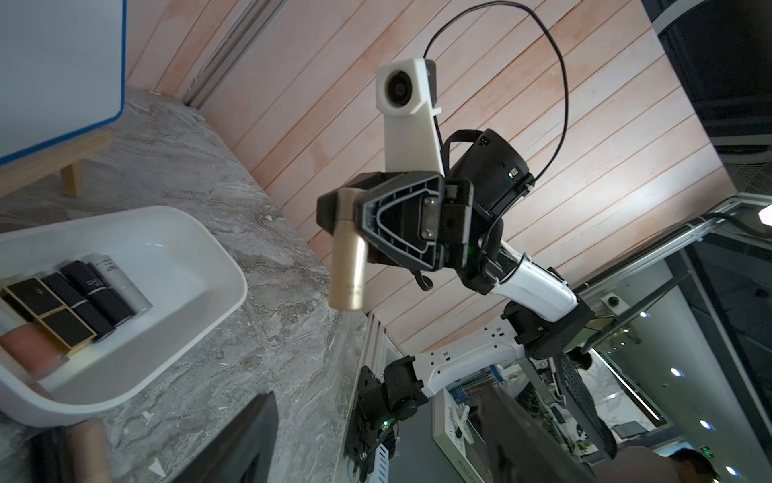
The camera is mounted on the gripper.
Test item: indicate whether the white storage box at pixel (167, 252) is located left or right of the gripper. Reply in plain English. Answer: Left!
If I'm looking through this camera, how far away is the white storage box? Use cm. Reply in plain English. Answer: The depth is 39cm.
